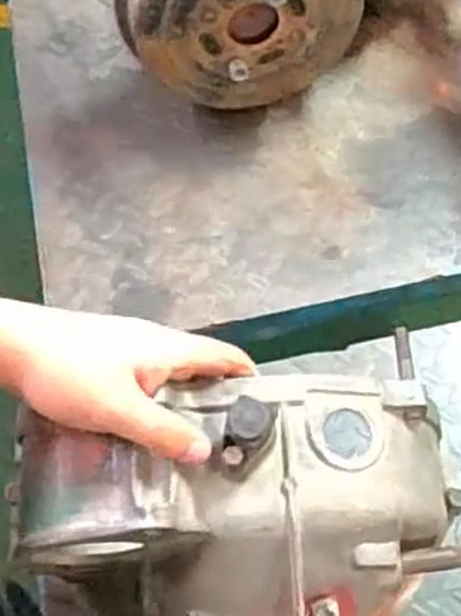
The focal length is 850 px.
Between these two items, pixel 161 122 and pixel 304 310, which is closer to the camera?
pixel 304 310

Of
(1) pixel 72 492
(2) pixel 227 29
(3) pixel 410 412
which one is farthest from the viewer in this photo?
(2) pixel 227 29

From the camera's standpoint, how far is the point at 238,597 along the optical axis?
496mm

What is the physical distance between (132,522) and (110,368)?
0.267 feet

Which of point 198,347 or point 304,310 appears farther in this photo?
point 304,310

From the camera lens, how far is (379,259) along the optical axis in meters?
0.893

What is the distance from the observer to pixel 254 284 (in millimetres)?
874

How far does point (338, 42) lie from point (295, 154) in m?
0.135

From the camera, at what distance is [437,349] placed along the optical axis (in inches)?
32.63

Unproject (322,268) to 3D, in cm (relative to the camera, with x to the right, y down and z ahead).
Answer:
(9.7, -4.2, 88.4)

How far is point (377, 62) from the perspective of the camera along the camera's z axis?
3.537 ft

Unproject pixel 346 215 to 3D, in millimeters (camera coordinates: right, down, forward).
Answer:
(129, -103, 927)

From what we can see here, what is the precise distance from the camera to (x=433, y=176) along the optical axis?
0.956 metres

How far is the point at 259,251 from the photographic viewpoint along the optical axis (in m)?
0.897

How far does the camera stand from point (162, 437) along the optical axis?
464mm

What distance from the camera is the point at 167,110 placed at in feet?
3.362

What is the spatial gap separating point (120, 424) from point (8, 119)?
2119mm

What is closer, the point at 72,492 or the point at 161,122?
the point at 72,492

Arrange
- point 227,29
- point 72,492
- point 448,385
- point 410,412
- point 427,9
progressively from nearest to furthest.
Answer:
point 72,492, point 410,412, point 448,385, point 227,29, point 427,9

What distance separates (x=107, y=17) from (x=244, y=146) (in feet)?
0.921

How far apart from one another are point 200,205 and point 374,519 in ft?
1.706

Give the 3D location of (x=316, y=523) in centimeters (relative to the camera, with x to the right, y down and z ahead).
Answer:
(4.9, 12.1, 48.1)

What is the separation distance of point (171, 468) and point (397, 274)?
0.461 metres
